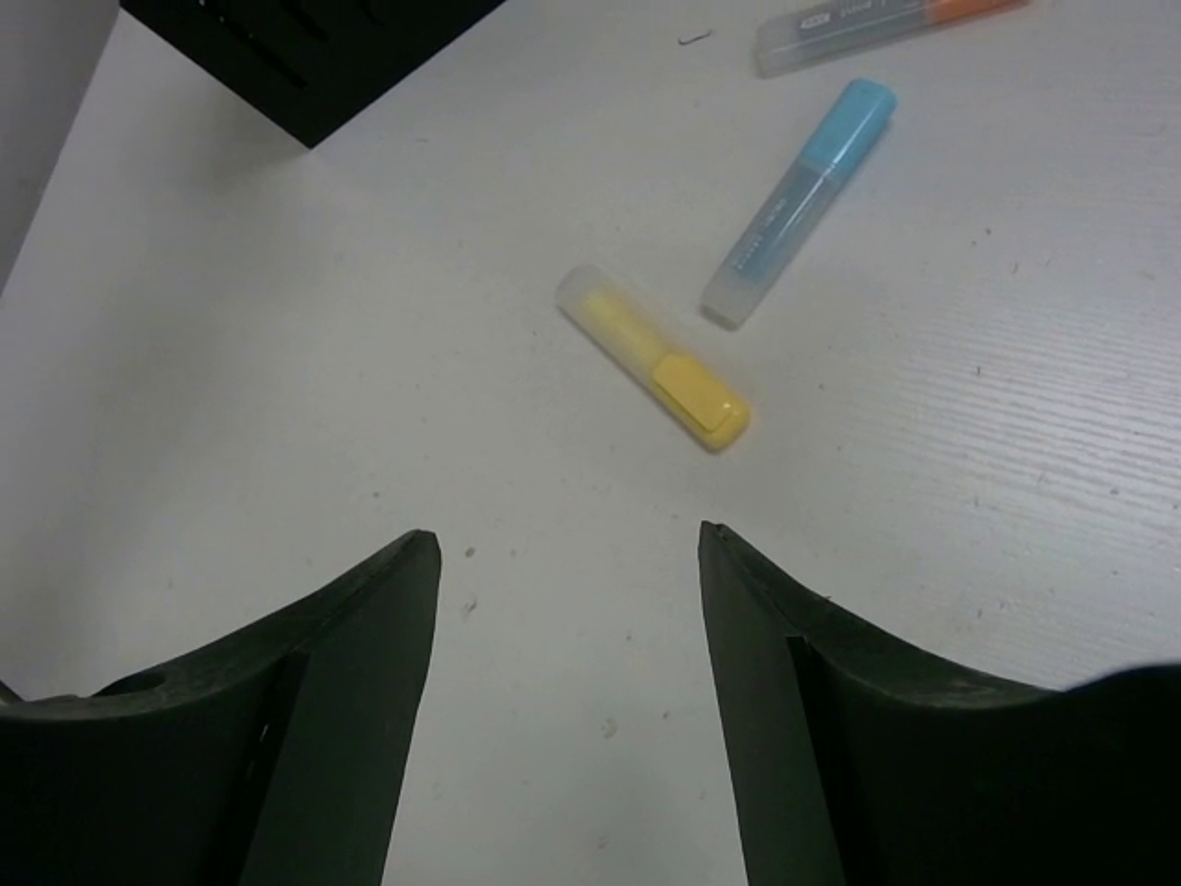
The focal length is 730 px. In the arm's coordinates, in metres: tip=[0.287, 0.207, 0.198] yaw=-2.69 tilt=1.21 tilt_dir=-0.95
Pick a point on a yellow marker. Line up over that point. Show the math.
Yellow marker: pixel (604, 312)
Where the gripper would land: (757, 607)
Error right in the picture: about -0.058 m
Error up in the picture: about 0.138 m
Picture right, in the arm's axes = (cos(yaw), sin(yaw)) = (cos(-2.69), sin(-2.69)) = (-0.900, -0.436)
Picture up, in the arm's axes = (-sin(yaw), cos(yaw)) = (0.436, -0.900)
Move = error right * picture right + error up * picture up = -0.058 * (-0.900, -0.436) + 0.138 * (0.436, -0.900) = (0.112, -0.099) m
Goal = tip + move = (0.287, 0.207) + (0.112, -0.099) = (0.399, 0.108) m
Length of the move = sqrt(0.112^2 + (-0.099)^2) = 0.149 m
Lined up to begin with (within 0.02 m)? 0.149 >= 0.02, so no
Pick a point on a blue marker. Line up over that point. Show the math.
Blue marker: pixel (851, 130)
Where the gripper would land: (757, 607)
Error right in the picture: about 0.062 m
Error up in the picture: about 0.196 m
Picture right, in the arm's axes = (cos(yaw), sin(yaw)) = (cos(-2.69), sin(-2.69)) = (-0.900, -0.436)
Picture up, in the arm's axes = (-sin(yaw), cos(yaw)) = (0.436, -0.900)
Move = error right * picture right + error up * picture up = 0.062 * (-0.900, -0.436) + 0.196 * (0.436, -0.900) = (0.030, -0.203) m
Goal = tip + move = (0.287, 0.207) + (0.030, -0.203) = (0.317, 0.004) m
Length of the move = sqrt(0.030^2 + (-0.203)^2) = 0.205 m
Lined up to begin with (within 0.02 m)? 0.205 >= 0.02, so no
